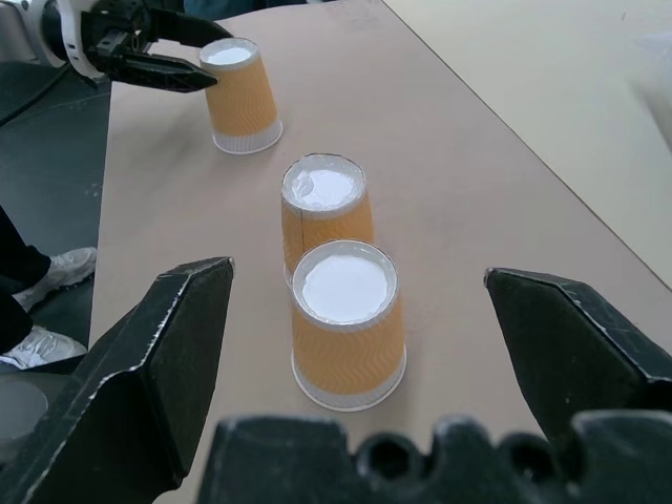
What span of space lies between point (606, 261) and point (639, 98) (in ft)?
0.80

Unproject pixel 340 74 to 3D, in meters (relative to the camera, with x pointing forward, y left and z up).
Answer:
(0.486, -0.010, 0.206)

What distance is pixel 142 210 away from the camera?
0.35 meters

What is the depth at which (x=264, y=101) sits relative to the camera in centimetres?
37.2

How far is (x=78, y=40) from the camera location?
319 millimetres

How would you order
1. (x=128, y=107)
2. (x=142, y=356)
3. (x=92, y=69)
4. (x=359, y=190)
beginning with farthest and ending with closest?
(x=128, y=107) → (x=92, y=69) → (x=359, y=190) → (x=142, y=356)

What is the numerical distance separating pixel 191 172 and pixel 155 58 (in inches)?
3.84

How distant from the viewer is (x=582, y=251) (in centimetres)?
31.0

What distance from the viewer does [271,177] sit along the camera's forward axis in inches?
14.62

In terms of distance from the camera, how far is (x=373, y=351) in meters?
0.20

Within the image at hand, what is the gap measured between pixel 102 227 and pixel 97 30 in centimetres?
15.4

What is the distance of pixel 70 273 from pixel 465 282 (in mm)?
1273

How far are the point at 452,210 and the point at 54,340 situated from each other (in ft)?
3.64

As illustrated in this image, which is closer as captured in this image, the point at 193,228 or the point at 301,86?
the point at 193,228

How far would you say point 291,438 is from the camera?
4.7 cm

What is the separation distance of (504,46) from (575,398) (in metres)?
0.56

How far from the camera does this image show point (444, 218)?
0.34 metres

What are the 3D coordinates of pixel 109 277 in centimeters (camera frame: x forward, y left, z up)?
(30.5, 16.4, -2.1)

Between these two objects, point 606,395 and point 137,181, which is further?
point 137,181

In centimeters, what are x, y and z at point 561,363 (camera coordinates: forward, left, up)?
(7.4, -4.1, -2.0)

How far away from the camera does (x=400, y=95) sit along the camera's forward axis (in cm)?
45.5

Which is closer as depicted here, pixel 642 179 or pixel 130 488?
pixel 130 488

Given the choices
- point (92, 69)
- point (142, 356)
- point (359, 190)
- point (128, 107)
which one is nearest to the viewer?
point (142, 356)
